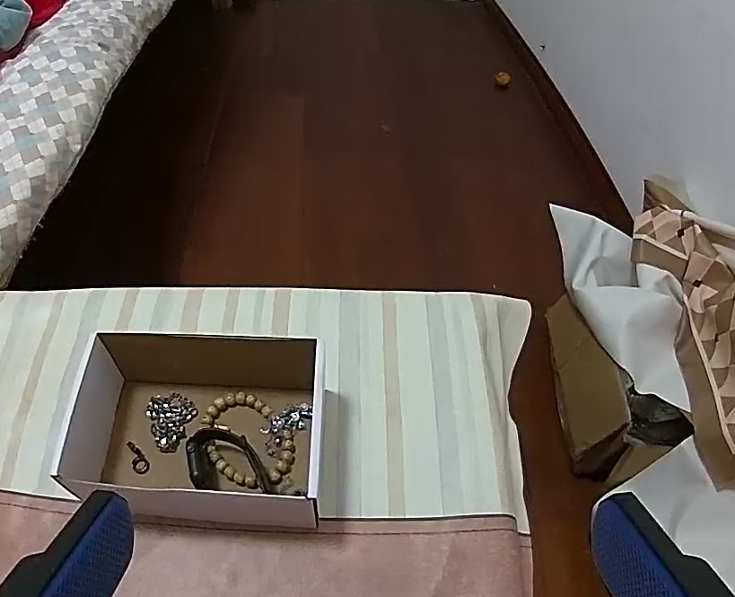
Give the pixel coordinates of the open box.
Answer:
[79, 420]

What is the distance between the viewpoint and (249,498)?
318mm

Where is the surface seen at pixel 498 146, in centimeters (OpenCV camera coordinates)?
(35.4, -41.5, 143.9)

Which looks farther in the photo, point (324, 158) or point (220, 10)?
point (220, 10)

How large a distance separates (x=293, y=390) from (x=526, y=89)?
1.543 metres

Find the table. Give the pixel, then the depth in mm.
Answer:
(420, 375), 458 mm

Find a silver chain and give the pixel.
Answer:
(166, 417)

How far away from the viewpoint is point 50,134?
2.223 ft

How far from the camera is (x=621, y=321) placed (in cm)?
77.1

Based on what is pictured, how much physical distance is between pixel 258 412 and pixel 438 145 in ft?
3.751

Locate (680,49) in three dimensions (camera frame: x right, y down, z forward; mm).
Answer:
(611, -499, 883)

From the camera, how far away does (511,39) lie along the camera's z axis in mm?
1838

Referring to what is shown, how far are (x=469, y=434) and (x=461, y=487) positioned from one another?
0.045 metres

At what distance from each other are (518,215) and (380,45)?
3.054ft

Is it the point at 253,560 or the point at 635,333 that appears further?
the point at 635,333

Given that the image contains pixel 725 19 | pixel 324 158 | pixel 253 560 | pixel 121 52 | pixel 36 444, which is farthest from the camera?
pixel 324 158

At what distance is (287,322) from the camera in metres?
0.486

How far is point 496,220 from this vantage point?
124.8 centimetres

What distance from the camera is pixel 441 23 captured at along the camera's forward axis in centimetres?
196.6

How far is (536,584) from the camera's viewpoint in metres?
0.736
